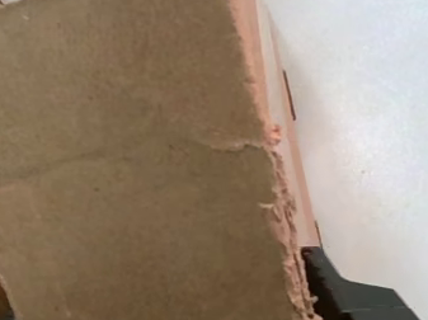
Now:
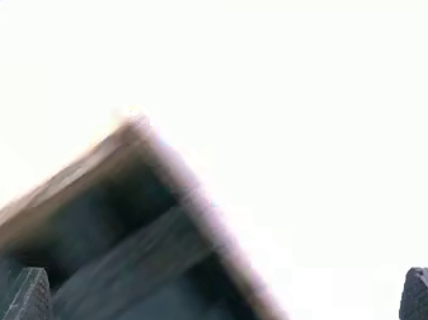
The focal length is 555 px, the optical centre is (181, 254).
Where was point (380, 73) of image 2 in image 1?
out of view
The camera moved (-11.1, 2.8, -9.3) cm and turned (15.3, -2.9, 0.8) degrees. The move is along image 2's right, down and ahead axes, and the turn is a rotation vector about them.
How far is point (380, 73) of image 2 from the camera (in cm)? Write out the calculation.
Same point in image 1: out of view, so can't triangulate
Depth by eye ≈ 39.6 cm
